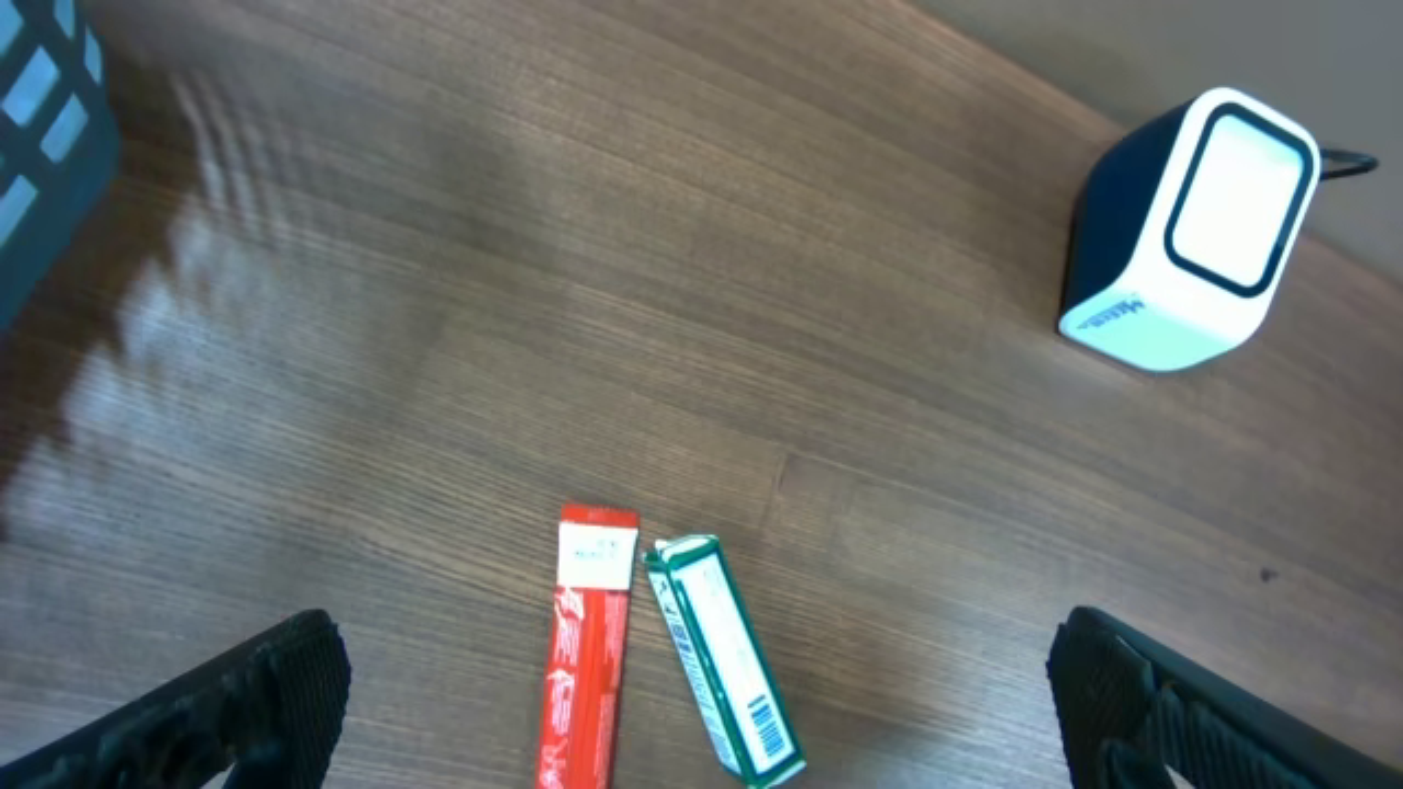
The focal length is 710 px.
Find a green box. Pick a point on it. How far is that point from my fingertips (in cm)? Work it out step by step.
Where the fingertips would meet: pixel (695, 648), depth ~ 9.5 cm
Green box: pixel (689, 573), depth ~ 27.4 cm
Ahead = object depth - fingertip depth = 27.4 - 9.5 = 17.9 cm
Right of the fingertips ~ -0.4 cm
Down from the fingertips ~ 3.4 cm
Straight-line distance = sqrt(ahead**2 + right**2 + down**2) = sqrt(17.9**2 + (-0.4)**2 + 3.4**2) = 18.2 cm
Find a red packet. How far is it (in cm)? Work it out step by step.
Position in the image: (592, 566)
Opposite edges: (551, 645), (623, 653)
Size in pixels = sqrt((623 - 551)**2 + (653 - 645)**2) = 72 px
True size ~ 2.9 cm
Distance from the camera = focal length * true size / size in pixels = 710 * 2.9 / 72 = 28.6 cm
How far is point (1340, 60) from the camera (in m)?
0.380
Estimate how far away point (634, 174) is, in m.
0.339
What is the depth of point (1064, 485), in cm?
37.7
